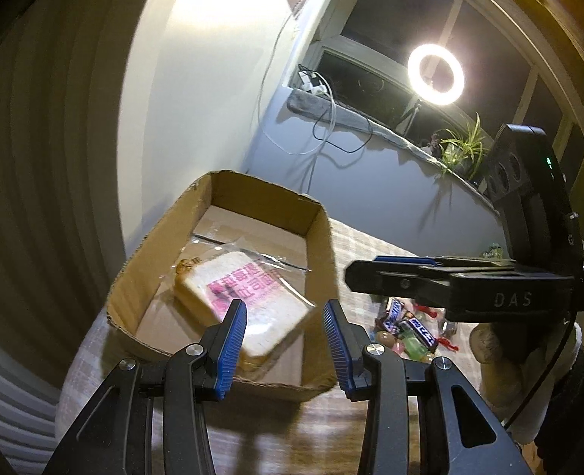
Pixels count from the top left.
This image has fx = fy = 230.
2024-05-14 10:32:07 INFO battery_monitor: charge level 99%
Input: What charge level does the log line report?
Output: 99%
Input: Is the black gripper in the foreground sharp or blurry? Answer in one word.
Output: Sharp
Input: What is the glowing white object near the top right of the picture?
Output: A ring light
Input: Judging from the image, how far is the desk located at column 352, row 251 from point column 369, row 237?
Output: Approximately 8.3 centimetres
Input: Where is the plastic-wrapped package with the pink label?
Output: It is inside the open cardboard box.
